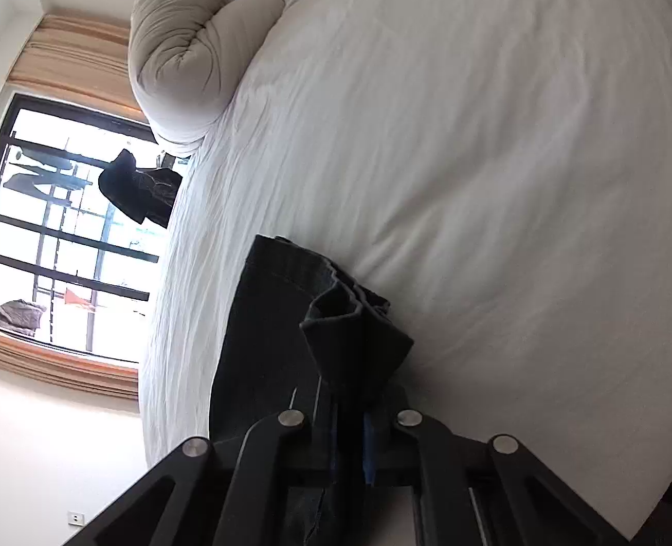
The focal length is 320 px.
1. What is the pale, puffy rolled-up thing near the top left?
A rolled-up quilt or duvet
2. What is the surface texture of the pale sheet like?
Wrinkled and plain
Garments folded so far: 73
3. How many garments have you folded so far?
I have folded 73 garments so far.
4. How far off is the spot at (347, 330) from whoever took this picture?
About 8.9 centimeters
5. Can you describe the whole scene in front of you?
My gripper is holding a dark piece of fabric over a bed with a pale, wrinkled sheet. A thick bedding roll sits at the far end, and beyond it is a bright window with dark bars, tan curtains and some clothes hanging outside or near it. The view is tilted sideways.
